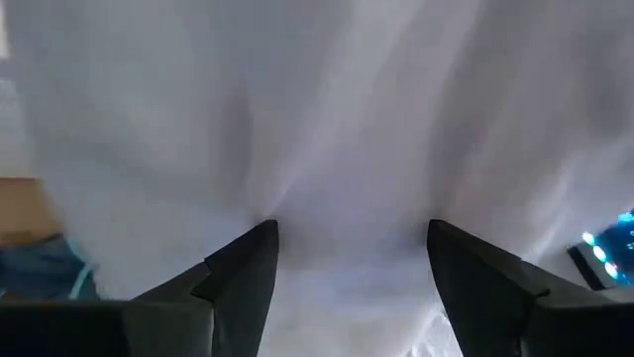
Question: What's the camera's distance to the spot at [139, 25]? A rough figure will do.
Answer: 10 cm.

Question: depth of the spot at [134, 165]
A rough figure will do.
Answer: 12 cm.

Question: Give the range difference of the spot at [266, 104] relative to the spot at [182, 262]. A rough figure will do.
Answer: -3 cm.

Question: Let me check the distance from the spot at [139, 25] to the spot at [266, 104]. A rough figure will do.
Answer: 5 cm.

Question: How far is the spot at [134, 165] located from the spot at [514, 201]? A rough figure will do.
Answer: 14 cm.

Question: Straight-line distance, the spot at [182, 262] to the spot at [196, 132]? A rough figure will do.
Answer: 6 cm.

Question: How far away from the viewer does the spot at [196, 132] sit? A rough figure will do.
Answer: 11 cm.

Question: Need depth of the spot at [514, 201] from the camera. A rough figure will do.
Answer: 12 cm.

